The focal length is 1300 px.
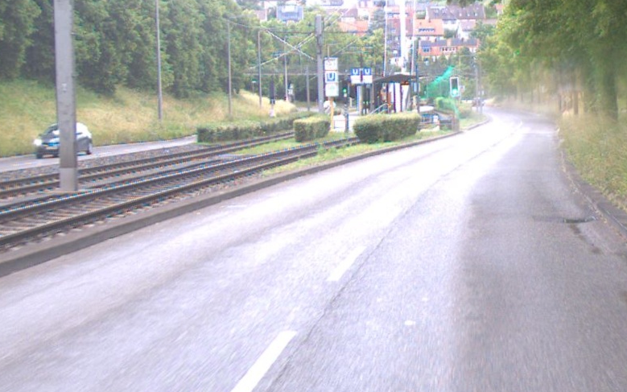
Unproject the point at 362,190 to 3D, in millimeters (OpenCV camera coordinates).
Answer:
(982, -102, 25831)

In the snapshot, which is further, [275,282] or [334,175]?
[334,175]

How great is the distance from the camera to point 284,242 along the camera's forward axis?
15.8 meters

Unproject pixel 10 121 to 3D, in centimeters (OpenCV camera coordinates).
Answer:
(-1486, -354, 6666)

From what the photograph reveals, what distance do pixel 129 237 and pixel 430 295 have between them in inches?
250

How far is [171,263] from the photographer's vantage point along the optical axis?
546 inches

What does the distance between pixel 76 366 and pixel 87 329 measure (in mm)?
1482

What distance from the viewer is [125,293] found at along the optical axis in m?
11.6

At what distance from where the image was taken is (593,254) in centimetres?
1448

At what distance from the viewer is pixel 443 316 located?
9887 millimetres

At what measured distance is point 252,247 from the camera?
603 inches

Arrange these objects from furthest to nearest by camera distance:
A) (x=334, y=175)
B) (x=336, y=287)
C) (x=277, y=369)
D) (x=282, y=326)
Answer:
(x=334, y=175) → (x=336, y=287) → (x=282, y=326) → (x=277, y=369)

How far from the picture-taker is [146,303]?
1090 centimetres

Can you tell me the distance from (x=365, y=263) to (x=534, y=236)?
3.60 metres

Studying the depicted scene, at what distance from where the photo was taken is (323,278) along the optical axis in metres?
12.4

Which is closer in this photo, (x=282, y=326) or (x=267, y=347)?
(x=267, y=347)

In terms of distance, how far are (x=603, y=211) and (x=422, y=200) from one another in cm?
386

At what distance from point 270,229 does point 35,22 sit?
62.3 meters

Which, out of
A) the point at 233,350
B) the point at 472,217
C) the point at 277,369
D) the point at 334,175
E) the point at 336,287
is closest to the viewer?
the point at 277,369

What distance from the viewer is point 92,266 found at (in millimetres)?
13793

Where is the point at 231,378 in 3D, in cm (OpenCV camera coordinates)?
(-47, 101, 780)

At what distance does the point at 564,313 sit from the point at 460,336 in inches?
48.4

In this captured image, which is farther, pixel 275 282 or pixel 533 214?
pixel 533 214
